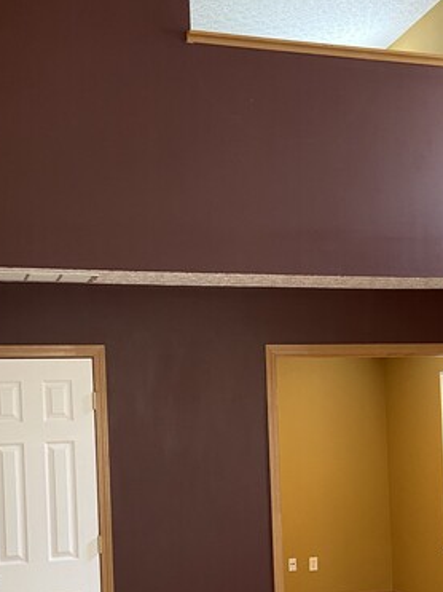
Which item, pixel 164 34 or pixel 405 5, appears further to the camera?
pixel 405 5

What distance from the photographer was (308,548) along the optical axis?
9242 millimetres

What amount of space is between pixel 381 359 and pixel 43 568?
5279mm

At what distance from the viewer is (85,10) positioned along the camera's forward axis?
4917mm

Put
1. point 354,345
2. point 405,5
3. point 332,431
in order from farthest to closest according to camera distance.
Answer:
point 332,431
point 405,5
point 354,345

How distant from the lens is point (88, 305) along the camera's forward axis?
213 inches

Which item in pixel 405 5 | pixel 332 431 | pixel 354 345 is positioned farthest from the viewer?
pixel 332 431

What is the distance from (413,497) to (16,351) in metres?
5.00

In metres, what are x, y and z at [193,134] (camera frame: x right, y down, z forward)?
(-0.12, -0.73, 4.93)

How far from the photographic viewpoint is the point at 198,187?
16.1ft

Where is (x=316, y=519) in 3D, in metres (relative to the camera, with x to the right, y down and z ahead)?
(0.87, 2.07, 9.30)

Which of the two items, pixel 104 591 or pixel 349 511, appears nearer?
pixel 104 591

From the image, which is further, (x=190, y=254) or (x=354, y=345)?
(x=354, y=345)

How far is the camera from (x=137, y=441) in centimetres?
540

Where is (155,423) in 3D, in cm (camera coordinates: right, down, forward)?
(-35, 68, 543)

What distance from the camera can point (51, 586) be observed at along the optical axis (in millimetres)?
5191

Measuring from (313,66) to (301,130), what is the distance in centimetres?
31

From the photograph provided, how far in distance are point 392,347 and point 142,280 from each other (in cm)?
154

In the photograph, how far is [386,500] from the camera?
9559 millimetres

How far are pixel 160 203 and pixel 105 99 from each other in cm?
51

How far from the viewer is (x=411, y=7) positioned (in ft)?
26.7

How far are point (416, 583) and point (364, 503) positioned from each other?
0.93 metres

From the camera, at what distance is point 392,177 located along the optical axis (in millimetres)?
5161
